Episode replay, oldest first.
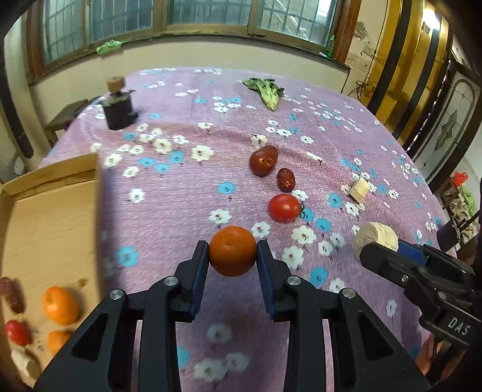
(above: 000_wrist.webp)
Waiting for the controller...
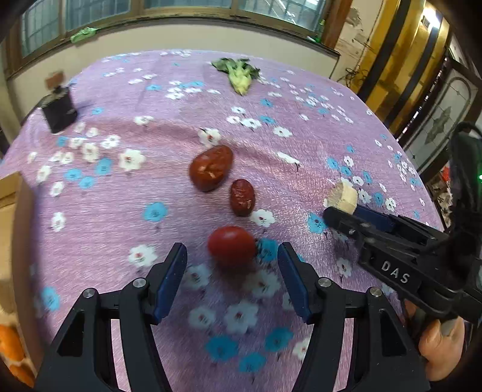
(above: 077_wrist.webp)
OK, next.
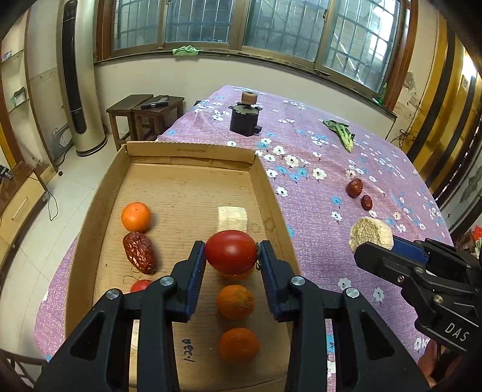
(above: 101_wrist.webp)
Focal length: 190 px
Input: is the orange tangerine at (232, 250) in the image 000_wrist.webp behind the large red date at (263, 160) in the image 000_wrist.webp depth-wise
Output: No
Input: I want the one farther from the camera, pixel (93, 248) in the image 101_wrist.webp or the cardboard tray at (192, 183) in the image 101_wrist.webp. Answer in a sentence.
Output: The cardboard tray at (192, 183) in the image 101_wrist.webp is the more distant one.
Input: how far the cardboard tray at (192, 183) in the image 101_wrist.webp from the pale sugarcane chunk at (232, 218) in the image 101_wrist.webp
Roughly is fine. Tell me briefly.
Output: Around 4 in, point to point.
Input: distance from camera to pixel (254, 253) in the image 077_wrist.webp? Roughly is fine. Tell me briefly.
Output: 5 in, roughly.
